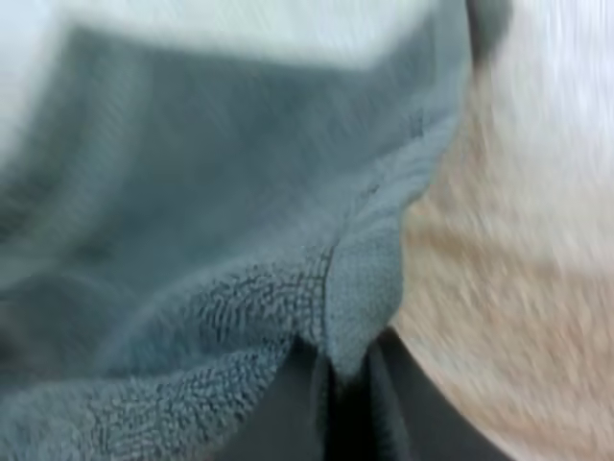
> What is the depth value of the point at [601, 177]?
268 millimetres
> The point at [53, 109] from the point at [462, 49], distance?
234 millimetres
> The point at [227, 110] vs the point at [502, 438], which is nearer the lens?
the point at [502, 438]
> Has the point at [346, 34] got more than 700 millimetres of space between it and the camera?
no
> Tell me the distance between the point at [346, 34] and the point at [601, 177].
143 millimetres
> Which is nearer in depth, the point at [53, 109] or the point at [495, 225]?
the point at [495, 225]
